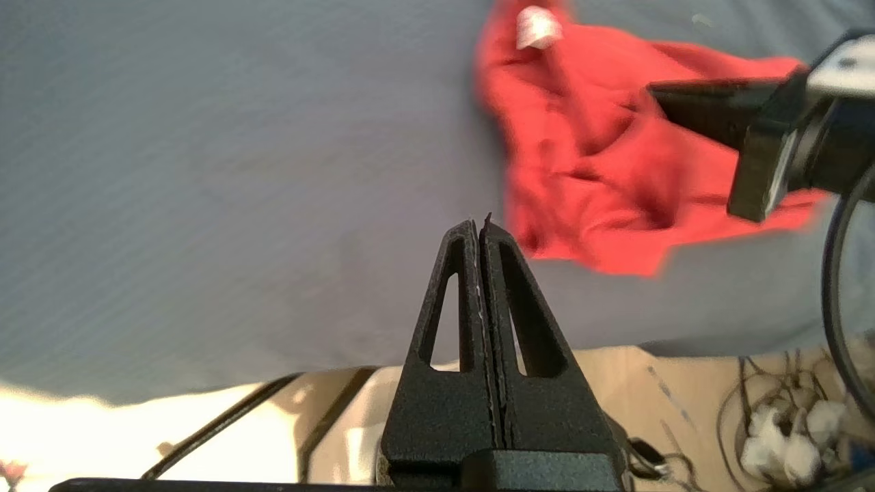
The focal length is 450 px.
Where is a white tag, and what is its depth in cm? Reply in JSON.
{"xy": [539, 29], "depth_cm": 25.8}
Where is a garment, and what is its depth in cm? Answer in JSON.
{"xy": [621, 178], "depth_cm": 26.9}
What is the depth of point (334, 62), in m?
0.27
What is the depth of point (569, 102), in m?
0.27
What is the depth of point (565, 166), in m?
0.27
